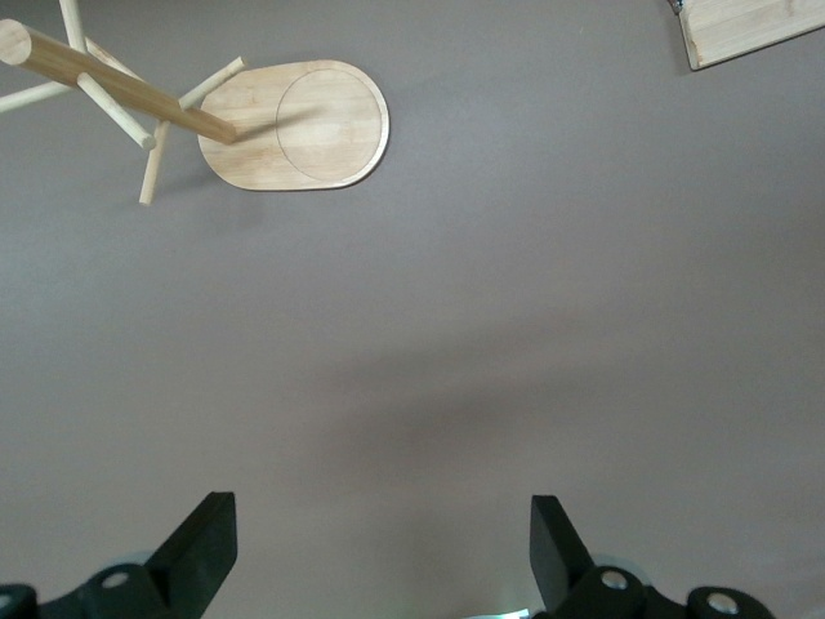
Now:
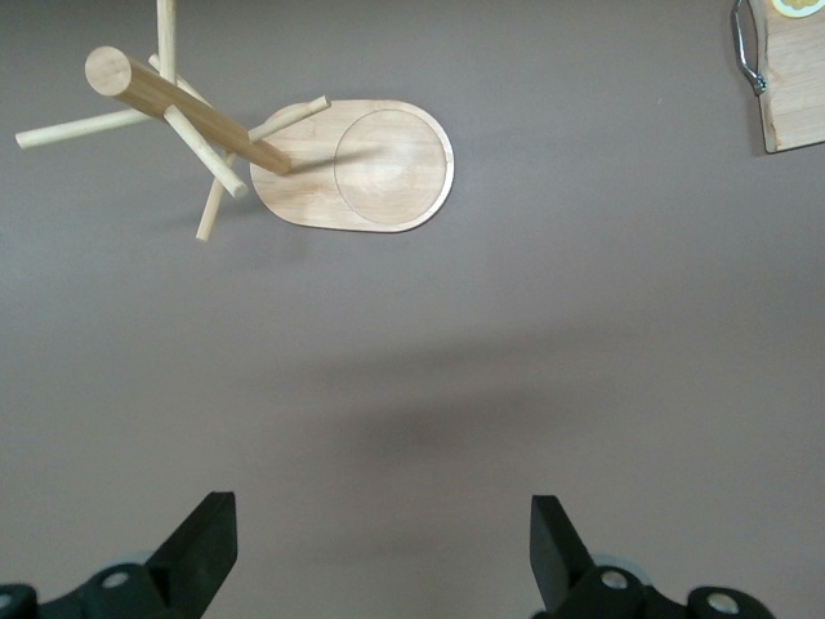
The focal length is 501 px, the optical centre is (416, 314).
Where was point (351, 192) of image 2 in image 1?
[295, 153]
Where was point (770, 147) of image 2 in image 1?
[693, 64]
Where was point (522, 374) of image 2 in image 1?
[477, 311]
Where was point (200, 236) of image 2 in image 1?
[143, 200]
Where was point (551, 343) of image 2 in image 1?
[500, 278]
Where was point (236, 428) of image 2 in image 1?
[217, 388]
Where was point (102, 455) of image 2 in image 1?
[99, 425]
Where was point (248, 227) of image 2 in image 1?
[204, 197]
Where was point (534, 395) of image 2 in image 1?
[490, 329]
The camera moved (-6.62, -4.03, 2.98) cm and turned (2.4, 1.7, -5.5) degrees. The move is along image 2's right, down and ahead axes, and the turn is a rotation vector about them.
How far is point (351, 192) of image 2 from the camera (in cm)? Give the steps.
Same point in image 1: (295, 153)
Lens distortion: small
Without the rotation = (295, 153) rotated by (-2.4, -1.7, 5.5) degrees = (296, 163)
Parallax in x = 296 - 351 = -55 px
Pixels from centre = 296 - 416 = -120 px
Depth = (focal length × move right - pixels from centre × move ahead) / parallax = (501 × (-6.62) - (-120) × 2.98) / (-55) = (-3316.62 - (-357.6)) / (-55) = -2959.02 / (-55) = 53.8 cm
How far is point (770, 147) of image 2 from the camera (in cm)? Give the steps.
Same point in image 1: (693, 64)
Lens distortion: small
Without the rotation = (693, 64) rotated by (-2.4, -1.7, 5.5) degrees = (690, 119)
Parallax in x = 690 - 770 = -80 px
Pixels from centre = 690 - 416 = 274 px
Depth = (focal length × move right - pixels from centre × move ahead) / parallax = (501 × (-6.62) - 274 × 2.98) / (-80) = (-3316.62 - 816.52) / (-80) = -4133.14 / (-80) = 51.7 cm
